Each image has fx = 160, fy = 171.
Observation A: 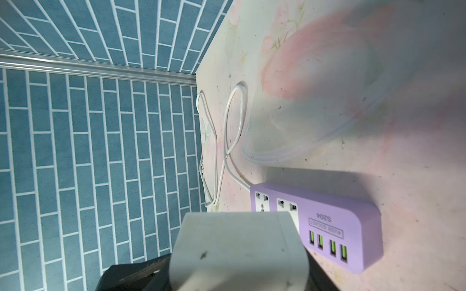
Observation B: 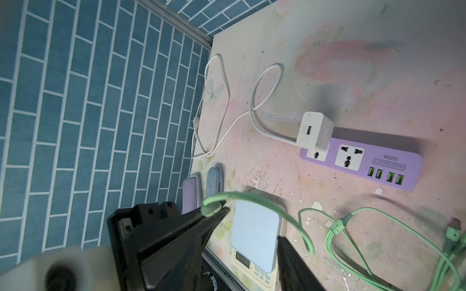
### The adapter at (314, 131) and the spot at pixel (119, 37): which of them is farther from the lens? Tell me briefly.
The spot at pixel (119, 37), by depth.

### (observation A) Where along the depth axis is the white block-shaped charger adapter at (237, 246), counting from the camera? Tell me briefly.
Somewhere near 0.073 m.

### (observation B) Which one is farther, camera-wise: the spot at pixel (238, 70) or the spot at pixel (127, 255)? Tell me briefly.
The spot at pixel (238, 70), it's more distant.

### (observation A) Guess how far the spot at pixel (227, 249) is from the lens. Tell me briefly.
It's roughly 0.073 m from the lens.

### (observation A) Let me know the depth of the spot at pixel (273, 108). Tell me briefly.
The spot at pixel (273, 108) sits about 0.249 m away.

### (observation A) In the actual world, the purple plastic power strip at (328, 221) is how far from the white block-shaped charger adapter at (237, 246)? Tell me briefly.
Roughly 0.114 m in a straight line.

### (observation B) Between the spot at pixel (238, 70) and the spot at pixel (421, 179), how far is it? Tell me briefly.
My estimate is 0.473 m.

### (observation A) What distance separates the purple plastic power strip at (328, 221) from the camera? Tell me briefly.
Close to 0.149 m.

